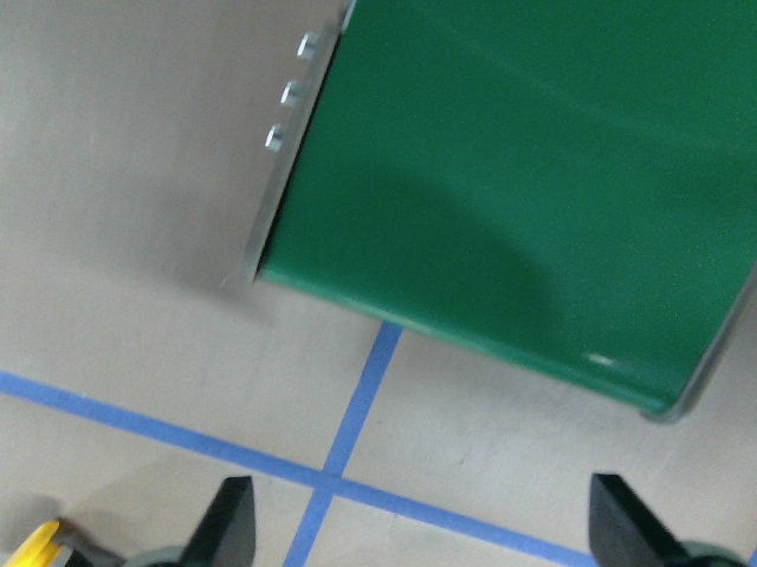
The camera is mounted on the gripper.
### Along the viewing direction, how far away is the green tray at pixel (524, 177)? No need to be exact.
around 17cm

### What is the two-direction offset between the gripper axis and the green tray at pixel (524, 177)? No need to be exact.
right 3cm; up 9cm

